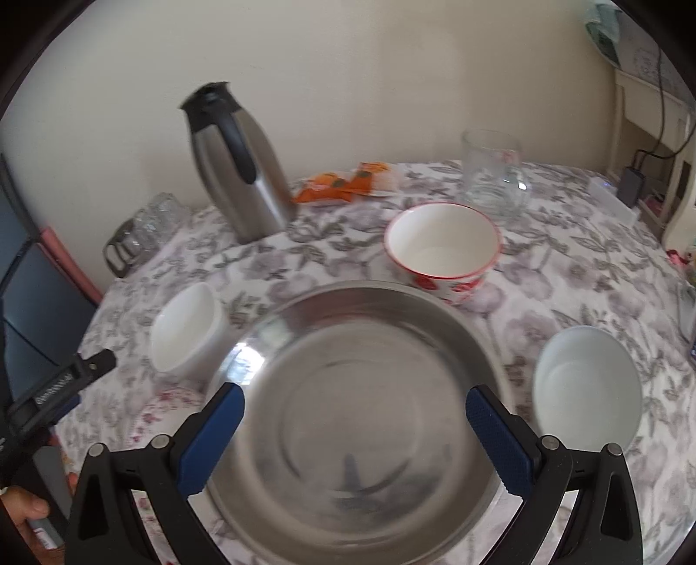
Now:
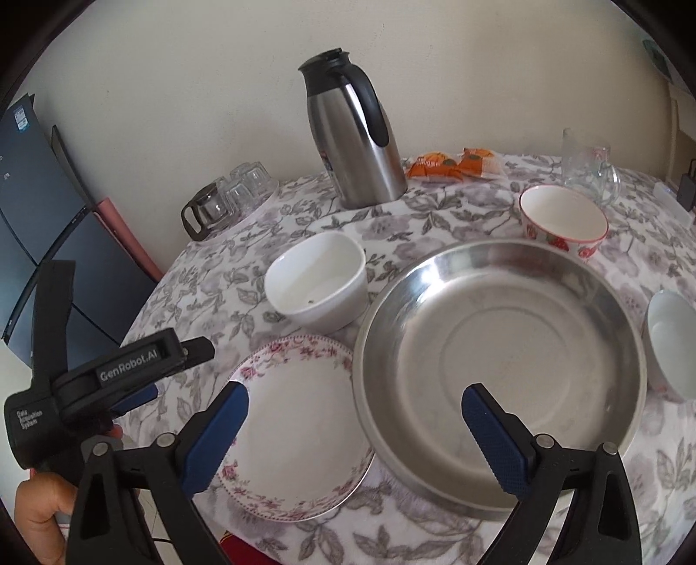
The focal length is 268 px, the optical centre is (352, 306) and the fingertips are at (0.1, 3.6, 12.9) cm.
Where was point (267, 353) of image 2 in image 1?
[160, 401]
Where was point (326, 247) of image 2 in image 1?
[200, 297]
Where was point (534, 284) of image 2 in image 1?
[388, 331]
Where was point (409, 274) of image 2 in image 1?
[249, 334]
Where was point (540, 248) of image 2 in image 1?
[394, 292]
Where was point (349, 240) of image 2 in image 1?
[210, 292]
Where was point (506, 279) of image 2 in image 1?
[358, 327]
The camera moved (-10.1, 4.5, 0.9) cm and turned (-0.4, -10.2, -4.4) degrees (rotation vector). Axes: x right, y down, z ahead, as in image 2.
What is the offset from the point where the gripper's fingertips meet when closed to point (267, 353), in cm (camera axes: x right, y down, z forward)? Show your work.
In image 1: (160, 401)
Lens distortion: too large to triangulate
Depth ≈ 27.3 cm
Right of the camera ≈ -9.1 cm
Down from the camera ≈ 5.0 cm
Offset = (right, down, depth) - fingertips = (-9.1, 5.0, 27.3) - (0.1, 3.6, 12.9) = (-9.2, 1.4, 14.4) cm
Between the fingers? no
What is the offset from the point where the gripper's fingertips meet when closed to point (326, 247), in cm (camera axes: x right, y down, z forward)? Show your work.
In image 1: (200, 297)
Lens distortion: too large to triangulate
Depth ≈ 31.5 cm
Right of the camera ≈ -3.2 cm
Down from the camera ≈ -7.2 cm
Offset = (right, down, depth) - fingertips = (-3.2, -7.2, 31.5) - (0.1, 3.6, 12.9) = (-3.3, -10.8, 18.6) cm
Between the fingers? no
